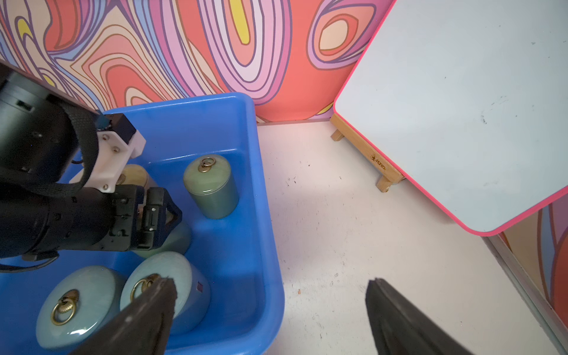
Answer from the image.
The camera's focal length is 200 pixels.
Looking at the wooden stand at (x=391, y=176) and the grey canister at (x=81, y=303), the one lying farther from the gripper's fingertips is the wooden stand.
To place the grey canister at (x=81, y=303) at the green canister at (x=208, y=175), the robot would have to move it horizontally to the right in the image.
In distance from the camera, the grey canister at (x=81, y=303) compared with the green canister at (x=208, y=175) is closer.
